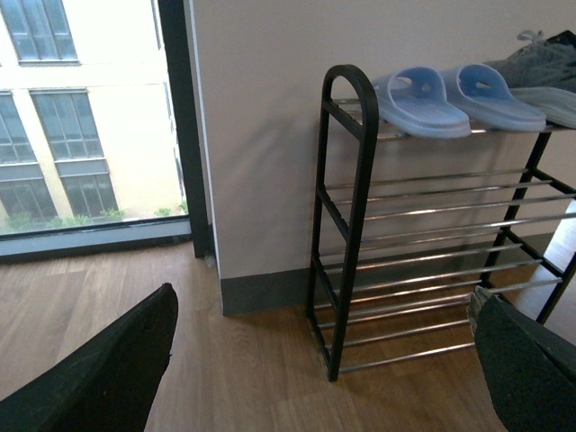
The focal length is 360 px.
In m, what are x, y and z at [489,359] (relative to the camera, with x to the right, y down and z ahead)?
(0.050, 0.035, 0.089)

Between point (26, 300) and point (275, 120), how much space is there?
2.663ft

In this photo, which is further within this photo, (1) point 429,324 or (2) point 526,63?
(1) point 429,324

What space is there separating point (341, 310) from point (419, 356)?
0.311m

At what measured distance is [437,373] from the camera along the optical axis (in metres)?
0.740

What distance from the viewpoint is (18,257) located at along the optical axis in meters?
1.041

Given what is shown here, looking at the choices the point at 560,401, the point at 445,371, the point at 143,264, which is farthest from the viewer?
the point at 143,264

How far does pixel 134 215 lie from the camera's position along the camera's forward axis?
1.163 m

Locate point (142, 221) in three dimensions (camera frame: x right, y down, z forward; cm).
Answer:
(-47.1, 0.3, 116.3)

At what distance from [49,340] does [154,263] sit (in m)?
0.313

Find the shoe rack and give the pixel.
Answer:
(432, 225)

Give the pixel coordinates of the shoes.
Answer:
[540,76]

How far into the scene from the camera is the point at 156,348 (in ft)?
0.283

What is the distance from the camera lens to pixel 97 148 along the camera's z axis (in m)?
1.035

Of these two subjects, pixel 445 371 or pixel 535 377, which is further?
pixel 445 371

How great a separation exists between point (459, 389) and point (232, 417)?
1.477 ft

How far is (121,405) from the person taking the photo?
74mm

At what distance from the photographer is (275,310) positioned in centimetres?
88.5

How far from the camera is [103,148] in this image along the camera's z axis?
3.406ft
